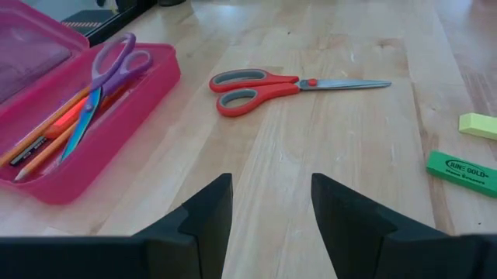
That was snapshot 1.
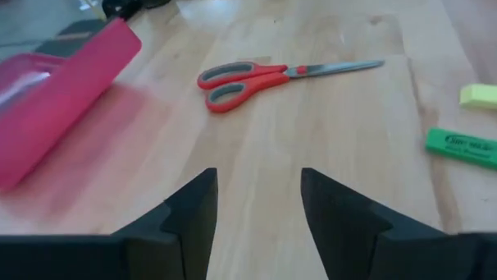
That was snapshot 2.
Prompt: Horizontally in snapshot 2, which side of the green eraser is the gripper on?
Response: left

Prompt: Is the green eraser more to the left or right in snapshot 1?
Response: right

